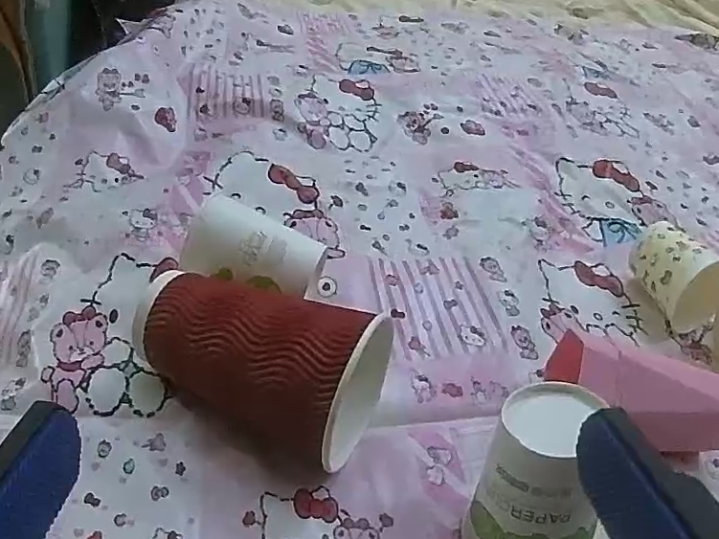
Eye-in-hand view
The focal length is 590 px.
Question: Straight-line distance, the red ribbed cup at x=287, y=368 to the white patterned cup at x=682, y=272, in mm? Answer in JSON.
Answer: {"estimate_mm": 298}

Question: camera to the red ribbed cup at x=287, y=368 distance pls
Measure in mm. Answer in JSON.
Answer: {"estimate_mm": 268}

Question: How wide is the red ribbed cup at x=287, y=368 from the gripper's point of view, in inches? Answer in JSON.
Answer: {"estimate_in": 3}

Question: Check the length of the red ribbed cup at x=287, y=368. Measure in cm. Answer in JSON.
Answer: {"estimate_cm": 14}

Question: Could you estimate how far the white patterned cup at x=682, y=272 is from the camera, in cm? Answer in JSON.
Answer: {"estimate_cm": 37}

